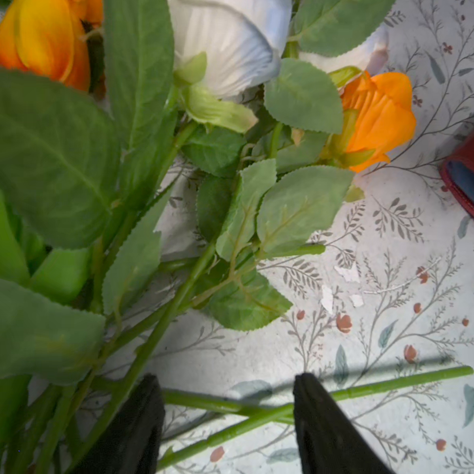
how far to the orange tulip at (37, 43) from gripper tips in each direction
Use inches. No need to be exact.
left: 3 / up: 4 / forward: 2

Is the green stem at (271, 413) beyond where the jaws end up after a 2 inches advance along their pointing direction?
No

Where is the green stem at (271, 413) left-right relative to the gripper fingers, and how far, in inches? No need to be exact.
right: 1

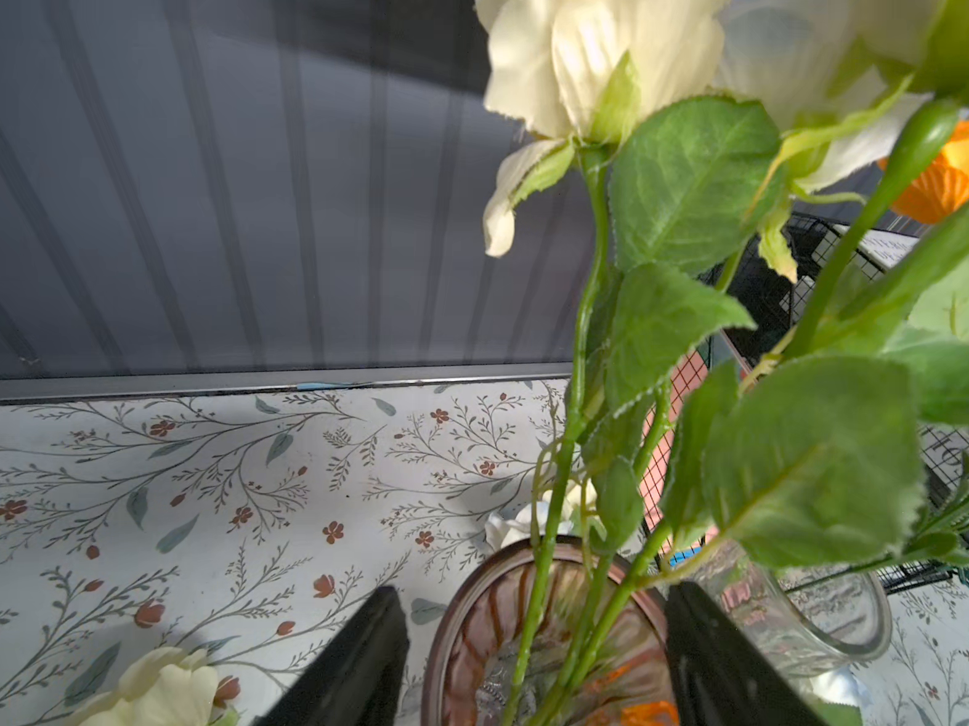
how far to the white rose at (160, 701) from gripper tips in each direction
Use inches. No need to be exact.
left: 8 / down: 6 / forward: 2

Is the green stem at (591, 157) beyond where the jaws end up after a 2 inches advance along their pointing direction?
Yes

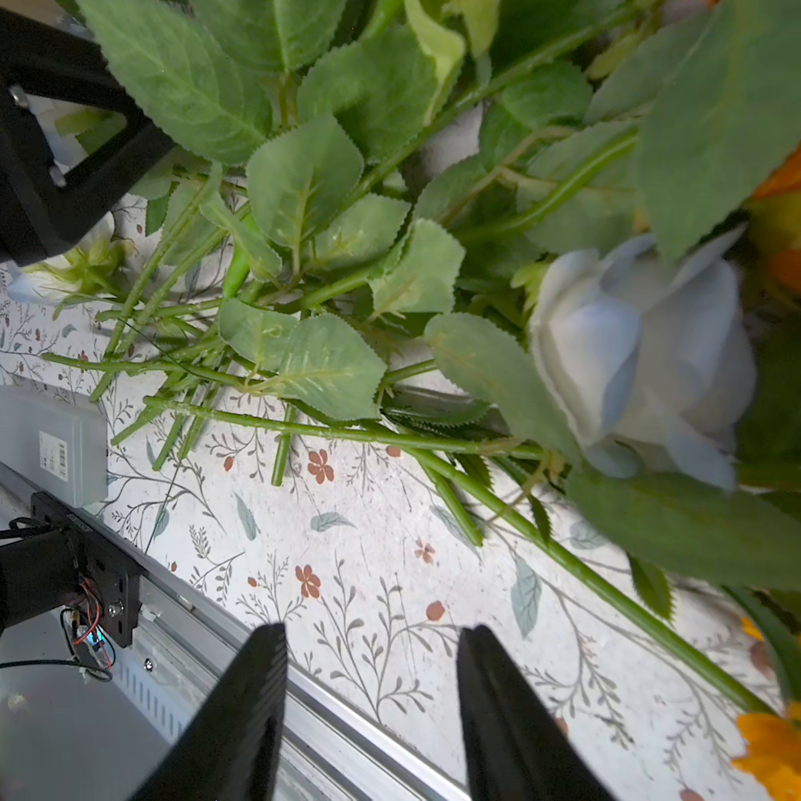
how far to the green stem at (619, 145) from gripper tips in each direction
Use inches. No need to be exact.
right: 2 / up: 4 / forward: 2

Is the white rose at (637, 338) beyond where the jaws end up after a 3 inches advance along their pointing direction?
No

